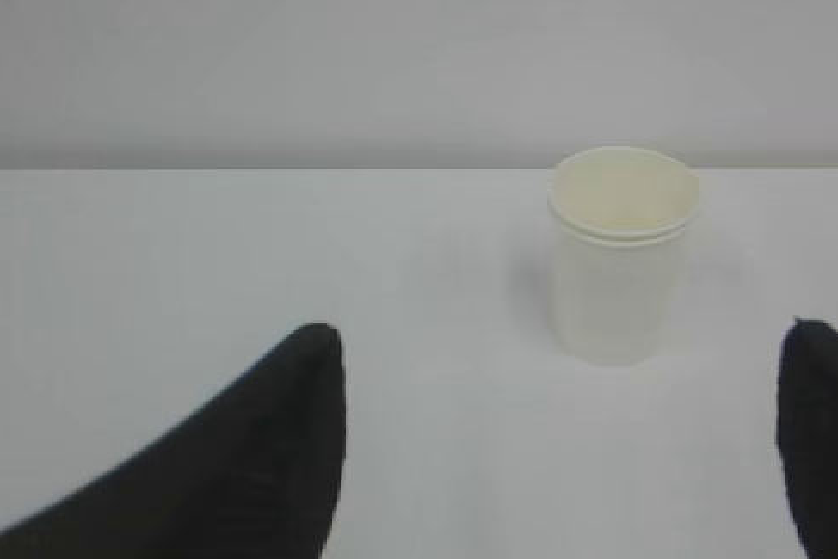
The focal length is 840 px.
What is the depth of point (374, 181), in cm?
53.0
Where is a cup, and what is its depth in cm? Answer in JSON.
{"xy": [622, 200], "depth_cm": 41.0}
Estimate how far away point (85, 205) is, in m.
0.49
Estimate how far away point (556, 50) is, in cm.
53.3
